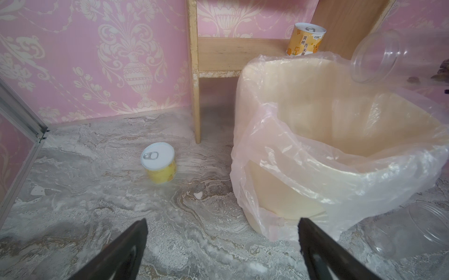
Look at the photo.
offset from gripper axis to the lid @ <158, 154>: 15.1 cm to the left and 11.1 cm down
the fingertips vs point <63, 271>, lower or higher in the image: higher
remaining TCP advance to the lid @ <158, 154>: 25.1 cm
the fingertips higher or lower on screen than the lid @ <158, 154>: lower
